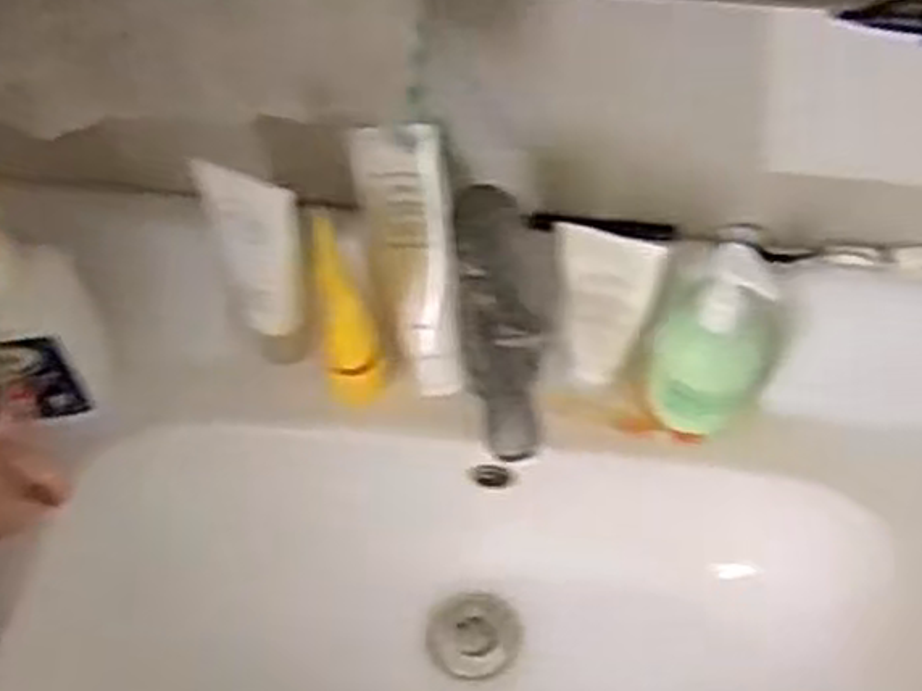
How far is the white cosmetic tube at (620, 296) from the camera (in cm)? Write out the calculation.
Edge pixels: (596, 228), (596, 390)
Real span ~ 9.9 cm
Span in pixels = 390 - 228 = 162 px
Focal length ~ 1180 px
Depth = focal length * real span / span in pixels = 1180 * 9.9 / 162 = 72.1 cm
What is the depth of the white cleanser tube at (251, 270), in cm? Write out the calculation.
Edge pixels: (219, 164), (285, 360)
Real span ~ 12.6 cm
Span in pixels = sqrt((285 - 219)**2 + (360 - 164)**2) = 207 px
Depth = focal length * real span / span in pixels = 1180 * 12.6 / 207 = 71.8 cm
